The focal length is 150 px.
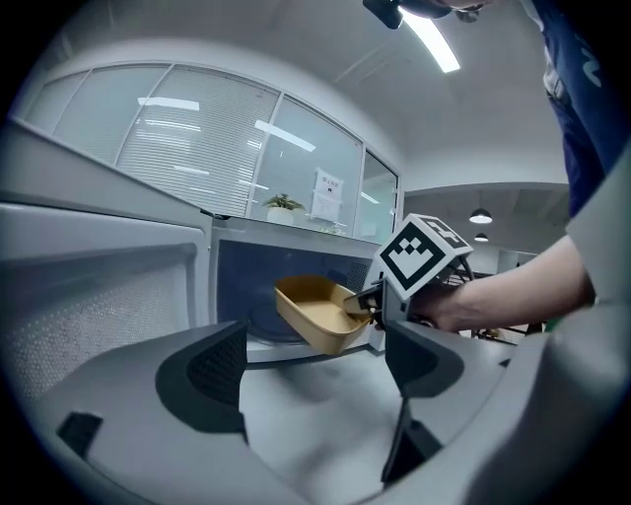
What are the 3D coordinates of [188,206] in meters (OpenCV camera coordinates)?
(-0.113, -0.040, 0.104)

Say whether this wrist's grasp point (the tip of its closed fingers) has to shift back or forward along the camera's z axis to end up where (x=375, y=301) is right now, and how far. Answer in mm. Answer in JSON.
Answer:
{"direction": "forward", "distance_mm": 68}

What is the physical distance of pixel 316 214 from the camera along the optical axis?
131.8cm

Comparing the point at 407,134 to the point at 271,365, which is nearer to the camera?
the point at 271,365

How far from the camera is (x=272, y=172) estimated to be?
105.7 centimetres

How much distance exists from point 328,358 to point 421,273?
26.6cm

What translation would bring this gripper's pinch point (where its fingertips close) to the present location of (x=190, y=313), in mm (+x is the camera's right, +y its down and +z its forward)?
(-148, 14, 19)

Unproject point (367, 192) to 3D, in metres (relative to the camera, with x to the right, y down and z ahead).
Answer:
(0.632, -0.755, 1.765)

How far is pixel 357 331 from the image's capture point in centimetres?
17.8

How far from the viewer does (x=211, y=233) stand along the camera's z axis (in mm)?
171

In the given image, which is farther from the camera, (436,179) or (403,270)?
(436,179)

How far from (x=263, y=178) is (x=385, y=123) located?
2.189m

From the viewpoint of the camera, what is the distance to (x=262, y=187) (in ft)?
3.389

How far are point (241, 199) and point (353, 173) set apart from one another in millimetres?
1203

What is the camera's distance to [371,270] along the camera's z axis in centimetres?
30.0

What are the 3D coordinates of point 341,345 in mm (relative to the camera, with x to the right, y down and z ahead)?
(30, 116, 165)

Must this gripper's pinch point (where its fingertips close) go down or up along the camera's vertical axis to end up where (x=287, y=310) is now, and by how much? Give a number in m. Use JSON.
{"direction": "down", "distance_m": 0.033}

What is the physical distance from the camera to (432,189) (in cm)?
181.6

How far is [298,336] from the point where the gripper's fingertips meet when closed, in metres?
0.196

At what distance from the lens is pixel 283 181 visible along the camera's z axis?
1.114 meters

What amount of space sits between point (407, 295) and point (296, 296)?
0.217 metres

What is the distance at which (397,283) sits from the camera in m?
0.141

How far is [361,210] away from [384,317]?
5.730 ft

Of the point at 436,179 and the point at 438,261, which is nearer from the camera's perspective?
the point at 438,261

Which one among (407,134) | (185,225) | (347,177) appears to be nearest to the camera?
(185,225)

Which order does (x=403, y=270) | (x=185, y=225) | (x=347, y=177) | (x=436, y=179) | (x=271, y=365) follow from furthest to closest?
(x=436, y=179), (x=347, y=177), (x=271, y=365), (x=403, y=270), (x=185, y=225)

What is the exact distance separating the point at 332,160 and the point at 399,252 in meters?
1.518
